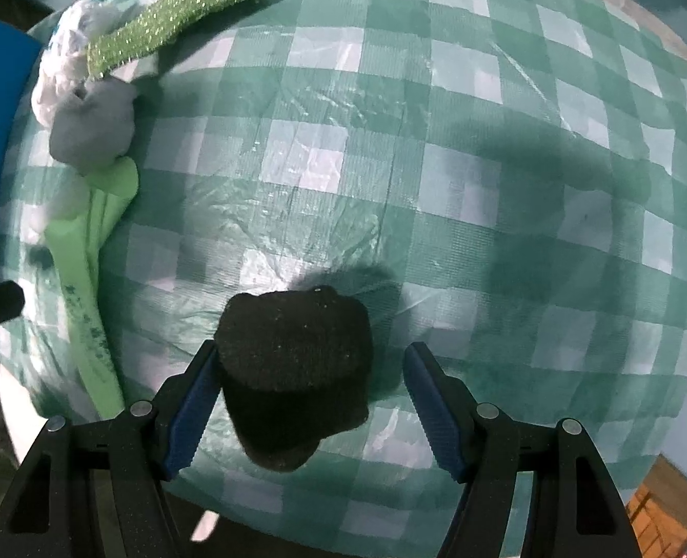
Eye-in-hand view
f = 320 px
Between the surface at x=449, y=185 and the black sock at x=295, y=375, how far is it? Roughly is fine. Around 0.10 m, point to point.
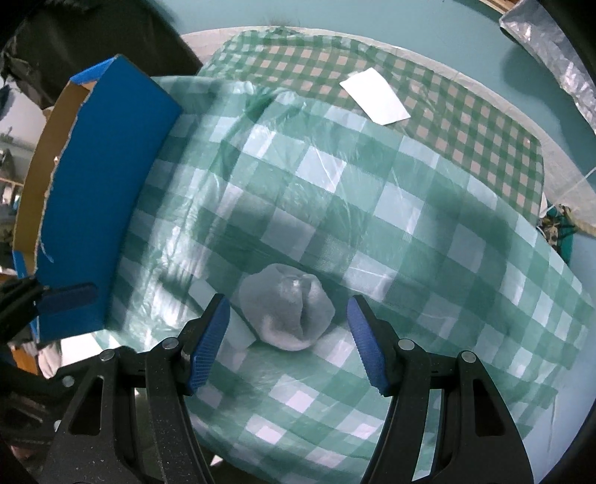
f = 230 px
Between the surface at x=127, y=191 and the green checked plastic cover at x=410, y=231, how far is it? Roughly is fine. Around 0.27 m, point to point.
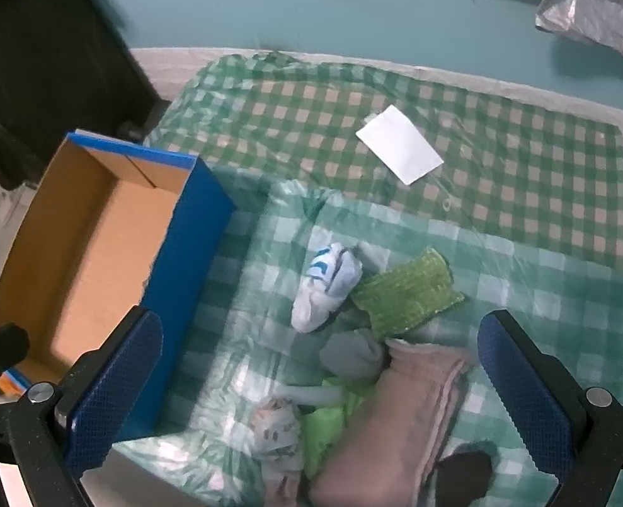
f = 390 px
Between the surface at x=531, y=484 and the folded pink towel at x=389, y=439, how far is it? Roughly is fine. Around 0.18 m, point to point.
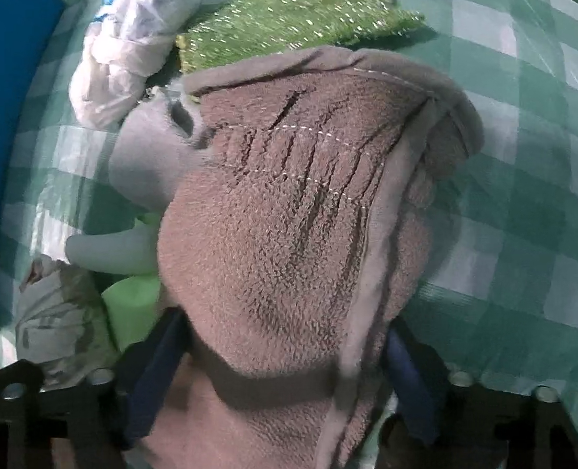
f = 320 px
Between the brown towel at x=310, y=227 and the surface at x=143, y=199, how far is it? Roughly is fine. Around 0.07 m, point to point.
